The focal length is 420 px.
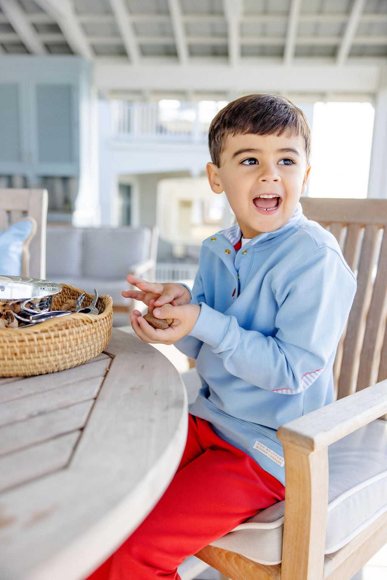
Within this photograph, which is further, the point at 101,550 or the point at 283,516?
the point at 283,516

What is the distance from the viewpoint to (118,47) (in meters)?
5.01

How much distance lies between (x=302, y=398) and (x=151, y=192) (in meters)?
8.98

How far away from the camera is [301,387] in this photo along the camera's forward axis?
0.75 m

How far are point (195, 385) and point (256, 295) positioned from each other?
1.44 feet

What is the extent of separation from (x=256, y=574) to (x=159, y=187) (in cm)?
914

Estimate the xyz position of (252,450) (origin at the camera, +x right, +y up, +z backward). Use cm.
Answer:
(11, -29, -77)

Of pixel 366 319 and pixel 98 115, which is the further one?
pixel 98 115

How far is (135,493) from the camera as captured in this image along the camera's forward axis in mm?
361

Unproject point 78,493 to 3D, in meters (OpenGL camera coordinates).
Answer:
(-0.10, -0.17, -0.36)

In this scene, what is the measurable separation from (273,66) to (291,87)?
31cm

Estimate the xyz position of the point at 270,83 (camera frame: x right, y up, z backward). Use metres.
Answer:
(0.90, 2.42, -4.93)

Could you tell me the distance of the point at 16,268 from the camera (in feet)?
4.79

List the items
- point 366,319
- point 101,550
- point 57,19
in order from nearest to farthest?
point 101,550
point 366,319
point 57,19

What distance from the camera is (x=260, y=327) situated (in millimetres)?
837

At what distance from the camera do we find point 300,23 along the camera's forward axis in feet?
14.7

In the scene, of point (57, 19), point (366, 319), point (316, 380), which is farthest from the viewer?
point (57, 19)

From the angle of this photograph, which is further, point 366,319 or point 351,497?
point 366,319

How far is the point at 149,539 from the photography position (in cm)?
66

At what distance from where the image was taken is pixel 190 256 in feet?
32.3

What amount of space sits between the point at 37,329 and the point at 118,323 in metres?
2.82

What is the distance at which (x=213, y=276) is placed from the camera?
101 centimetres

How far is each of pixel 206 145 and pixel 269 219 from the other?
5.99 meters
